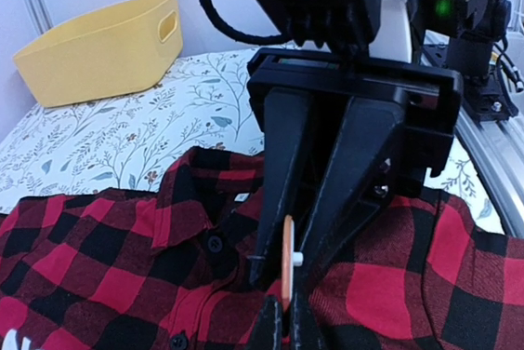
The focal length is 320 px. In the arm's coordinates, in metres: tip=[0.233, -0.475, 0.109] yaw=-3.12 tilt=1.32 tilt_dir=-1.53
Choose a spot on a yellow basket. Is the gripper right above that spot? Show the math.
Yellow basket: pixel (112, 51)
Going straight down, the gripper lands at: (285, 306)
Offset right in the image ≈ -0.247 m
Offset up in the image ≈ 0.347 m
Image right, in the arm's axes = (cos(yaw), sin(yaw)) = (cos(-3.12), sin(-3.12)) = (-1.000, -0.022)
Image up, in the arm's axes = (-sin(yaw), cos(yaw)) = (0.022, -1.000)
Move = offset right × image right + offset up × image up = -0.247 × (-1.000, -0.022) + 0.347 × (0.022, -1.000) = (0.255, -0.342) m
Goal = tip + move = (0.233, -0.475) + (0.255, -0.342) = (0.488, -0.817) m
Length of the move = √(0.255² + (-0.342)²) = 0.427 m
Lined up (within 0.02 m)? 0.427 ≥ 0.02, so no
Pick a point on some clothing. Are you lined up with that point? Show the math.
Clothing: pixel (114, 280)
Going straight down, the gripper lands at: (285, 306)
Offset right in the image ≈ -0.144 m
Offset up in the image ≈ 0.054 m
Image right, in the arm's axes = (cos(yaw), sin(yaw)) = (cos(-3.12), sin(-3.12)) = (-1.000, -0.022)
Image up, in the arm's axes = (-sin(yaw), cos(yaw)) = (0.022, -1.000)
Move = offset right × image right + offset up × image up = -0.144 × (-1.000, -0.022) + 0.054 × (0.022, -1.000) = (0.145, -0.051) m
Goal = tip + move = (0.233, -0.475) + (0.145, -0.051) = (0.378, -0.526) m
Length of the move = √(0.145² + (-0.051)²) = 0.154 m
Lined up (within 0.02 m)? 0.154 ≥ 0.02, so no
